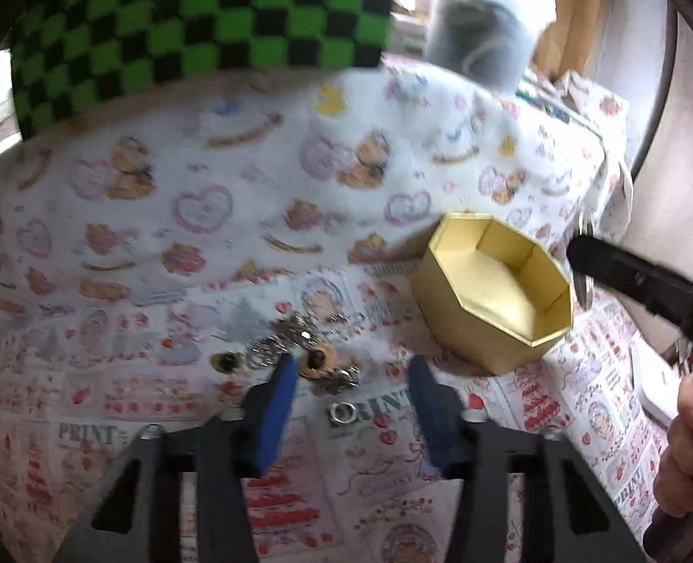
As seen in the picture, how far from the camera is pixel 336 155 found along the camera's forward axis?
0.14 metres

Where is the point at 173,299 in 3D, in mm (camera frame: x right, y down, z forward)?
(-119, 12, 170)

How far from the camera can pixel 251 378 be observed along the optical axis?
0.15 metres

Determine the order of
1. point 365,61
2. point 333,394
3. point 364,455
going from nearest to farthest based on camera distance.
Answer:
point 365,61 → point 364,455 → point 333,394

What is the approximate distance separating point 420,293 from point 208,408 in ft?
0.51

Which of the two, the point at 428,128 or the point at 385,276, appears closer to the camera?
the point at 428,128

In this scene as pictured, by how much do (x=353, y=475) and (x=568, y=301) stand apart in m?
0.19

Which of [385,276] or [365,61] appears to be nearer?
[365,61]

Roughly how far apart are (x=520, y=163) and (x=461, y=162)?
59 mm

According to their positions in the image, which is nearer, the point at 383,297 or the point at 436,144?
the point at 436,144

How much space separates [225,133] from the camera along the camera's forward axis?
11.6 centimetres

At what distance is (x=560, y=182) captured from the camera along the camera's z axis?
0.652ft

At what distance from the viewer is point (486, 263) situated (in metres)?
0.24

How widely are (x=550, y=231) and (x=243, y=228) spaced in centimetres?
31.9

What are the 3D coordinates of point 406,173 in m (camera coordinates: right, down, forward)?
(0.038, -0.068, 0.168)

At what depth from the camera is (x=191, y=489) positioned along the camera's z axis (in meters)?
0.10

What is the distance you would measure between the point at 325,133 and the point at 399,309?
0.402ft

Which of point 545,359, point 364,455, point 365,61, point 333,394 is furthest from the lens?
point 545,359

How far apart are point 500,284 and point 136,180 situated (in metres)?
0.27

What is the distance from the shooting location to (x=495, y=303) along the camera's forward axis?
20.4cm

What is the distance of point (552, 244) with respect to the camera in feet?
0.95

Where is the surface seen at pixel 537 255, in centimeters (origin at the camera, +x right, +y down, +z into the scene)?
(16.7, -2.4, 20.9)

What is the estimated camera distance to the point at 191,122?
10.5 cm
